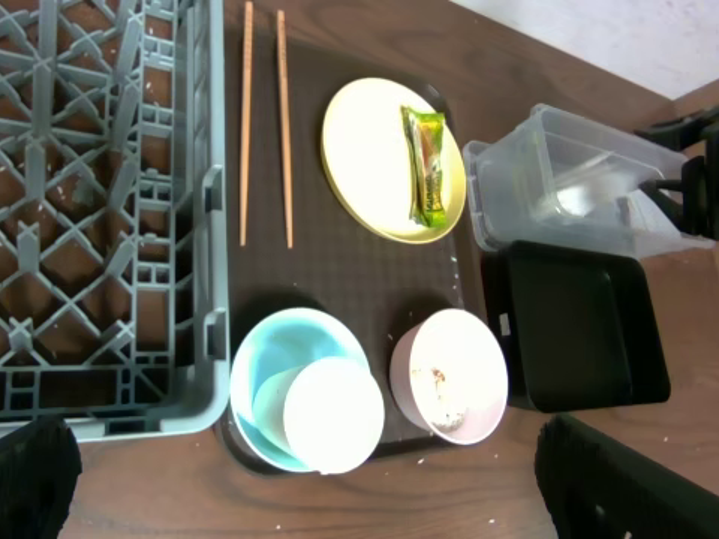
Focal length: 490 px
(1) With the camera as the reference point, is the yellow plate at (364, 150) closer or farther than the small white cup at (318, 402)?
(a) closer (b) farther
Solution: b
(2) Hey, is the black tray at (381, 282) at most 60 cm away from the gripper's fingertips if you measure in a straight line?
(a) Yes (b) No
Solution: a
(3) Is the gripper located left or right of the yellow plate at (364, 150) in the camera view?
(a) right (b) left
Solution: b
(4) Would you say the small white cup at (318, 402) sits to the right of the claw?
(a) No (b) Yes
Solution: b
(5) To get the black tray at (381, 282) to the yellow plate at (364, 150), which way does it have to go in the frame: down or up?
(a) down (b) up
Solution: b
